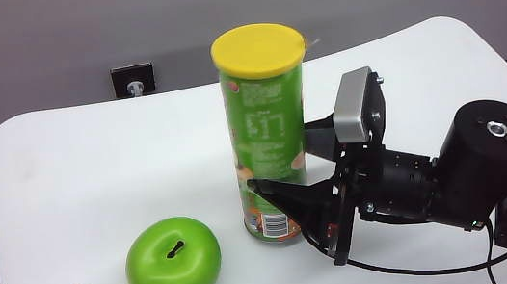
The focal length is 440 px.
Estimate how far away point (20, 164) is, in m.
0.47
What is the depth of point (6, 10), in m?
0.76
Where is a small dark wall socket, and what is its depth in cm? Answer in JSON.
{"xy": [136, 73], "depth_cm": 99.2}
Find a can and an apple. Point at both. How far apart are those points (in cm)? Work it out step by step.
Can: pixel (258, 56), depth ≈ 30.1 cm
Apple: pixel (174, 256), depth ≈ 37.0 cm
Offset in the image plane ≈ 17.5 cm
Depth offset = 37.0 - 30.1 = 6.9 cm
Total distance = sqrt(offset in the image plane^2 + depth offset^2) = sqrt(17.5^2 + 6.9^2) = 18.8 cm
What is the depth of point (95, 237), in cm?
43.8
